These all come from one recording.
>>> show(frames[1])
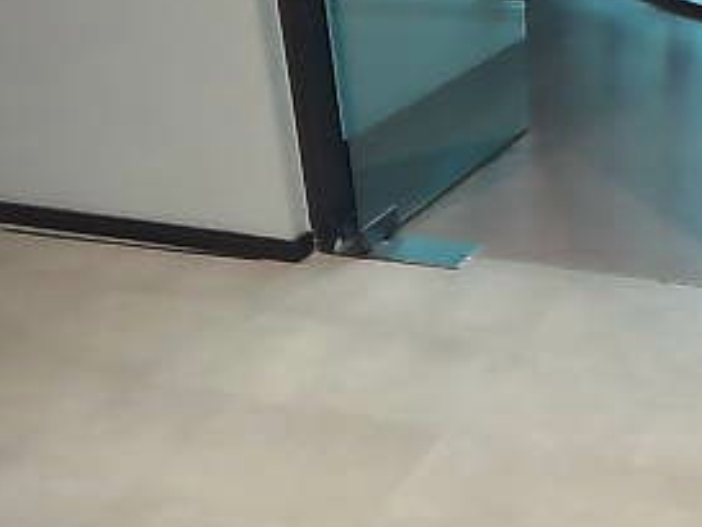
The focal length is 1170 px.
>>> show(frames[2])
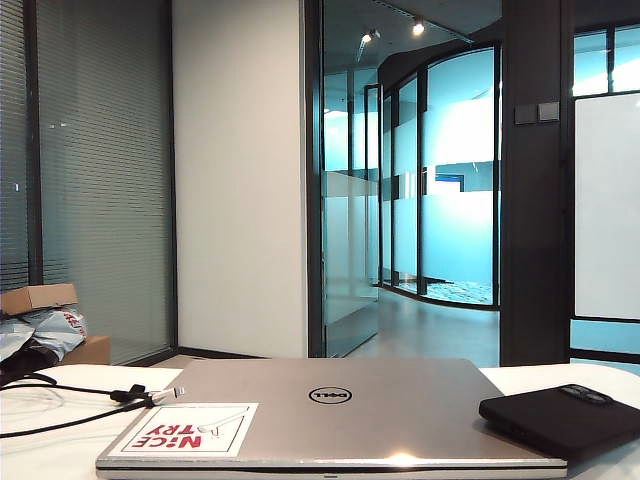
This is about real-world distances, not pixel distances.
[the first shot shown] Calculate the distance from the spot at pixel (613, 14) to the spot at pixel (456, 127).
The distance is about 187 centimeters.

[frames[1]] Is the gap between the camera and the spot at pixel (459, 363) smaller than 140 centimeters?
No.

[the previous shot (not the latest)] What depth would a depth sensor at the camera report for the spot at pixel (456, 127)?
Roughly 301 centimeters from the viewpoint.

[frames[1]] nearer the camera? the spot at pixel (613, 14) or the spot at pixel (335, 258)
Looks like the spot at pixel (335, 258).

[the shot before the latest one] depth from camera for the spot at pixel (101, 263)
273 centimeters, roughly.

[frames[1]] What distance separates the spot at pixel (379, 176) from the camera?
Maybe 268 centimeters.

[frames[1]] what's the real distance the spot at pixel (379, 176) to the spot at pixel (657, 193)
Roughly 68 centimeters in a straight line.

